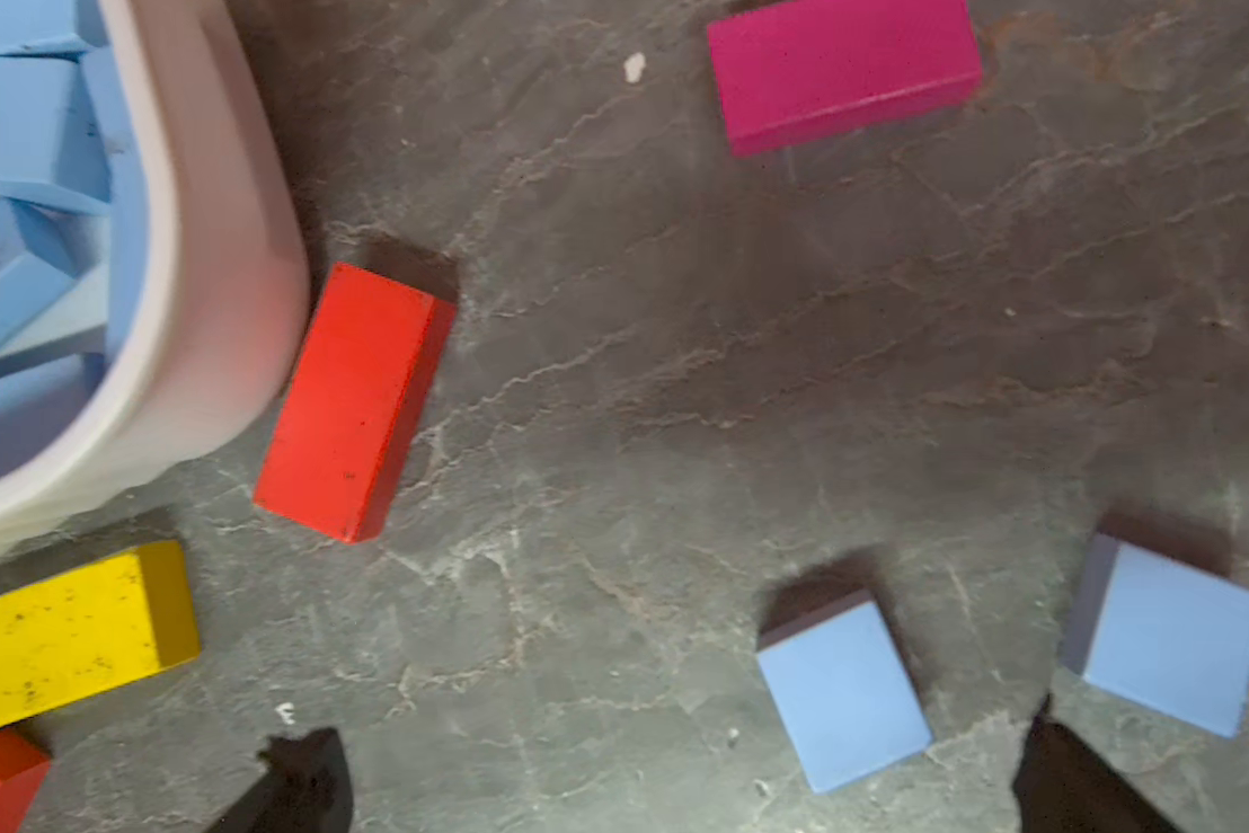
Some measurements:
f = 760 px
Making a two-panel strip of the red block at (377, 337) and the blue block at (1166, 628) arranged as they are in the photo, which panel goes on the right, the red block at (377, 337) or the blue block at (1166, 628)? the blue block
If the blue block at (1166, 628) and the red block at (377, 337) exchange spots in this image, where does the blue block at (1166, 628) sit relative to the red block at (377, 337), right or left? left
